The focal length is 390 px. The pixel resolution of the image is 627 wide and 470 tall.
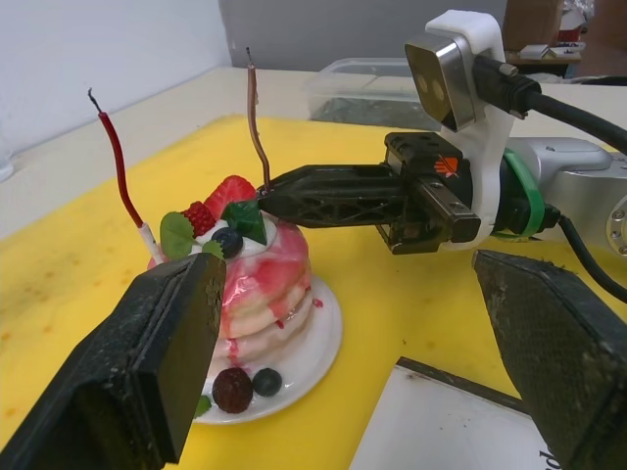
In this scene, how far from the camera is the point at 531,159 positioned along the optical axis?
203 mm

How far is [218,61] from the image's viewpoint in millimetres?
920

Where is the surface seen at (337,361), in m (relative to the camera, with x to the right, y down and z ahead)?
(0.012, 0.069, 0.214)

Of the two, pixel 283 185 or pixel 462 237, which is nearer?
pixel 462 237

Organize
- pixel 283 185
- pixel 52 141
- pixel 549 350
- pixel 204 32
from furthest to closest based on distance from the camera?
pixel 204 32
pixel 52 141
pixel 283 185
pixel 549 350

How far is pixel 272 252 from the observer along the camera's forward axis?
18.8 cm

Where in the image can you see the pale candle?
(252, 110)

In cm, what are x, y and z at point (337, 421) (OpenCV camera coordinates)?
(1.0, 9.0, 18.8)

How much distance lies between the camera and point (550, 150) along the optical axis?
0.669 feet

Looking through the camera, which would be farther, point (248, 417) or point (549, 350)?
point (248, 417)

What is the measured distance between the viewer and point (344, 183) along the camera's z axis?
195mm

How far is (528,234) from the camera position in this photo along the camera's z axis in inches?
7.97

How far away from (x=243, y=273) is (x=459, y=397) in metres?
0.12

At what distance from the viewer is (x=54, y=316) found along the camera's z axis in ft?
0.89

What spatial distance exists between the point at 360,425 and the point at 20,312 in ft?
0.85

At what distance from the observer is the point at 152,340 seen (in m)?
0.06

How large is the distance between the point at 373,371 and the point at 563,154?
0.502ft

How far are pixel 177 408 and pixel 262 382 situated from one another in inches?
5.22
